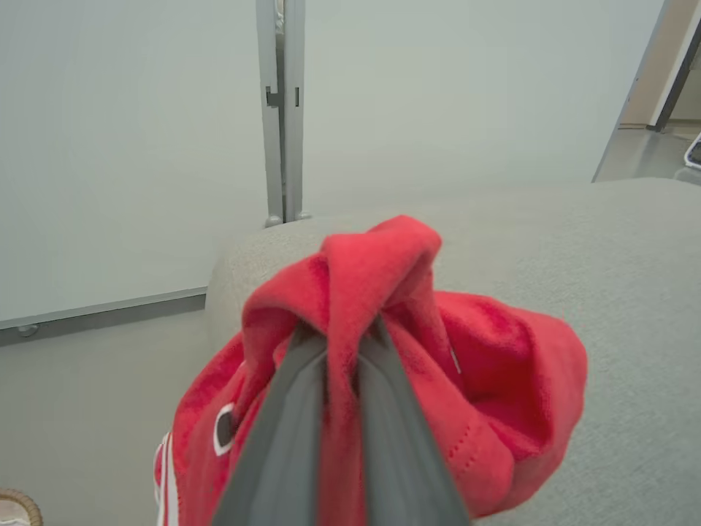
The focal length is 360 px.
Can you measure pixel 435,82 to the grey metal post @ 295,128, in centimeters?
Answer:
I get 31.9 cm.
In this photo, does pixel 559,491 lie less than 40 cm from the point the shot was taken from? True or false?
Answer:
true
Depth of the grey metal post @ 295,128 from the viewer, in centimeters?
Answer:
I'd estimate 71.9 cm.
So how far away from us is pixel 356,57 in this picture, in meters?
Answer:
Roughly 0.686 m from the viewpoint.
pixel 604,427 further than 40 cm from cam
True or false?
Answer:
false
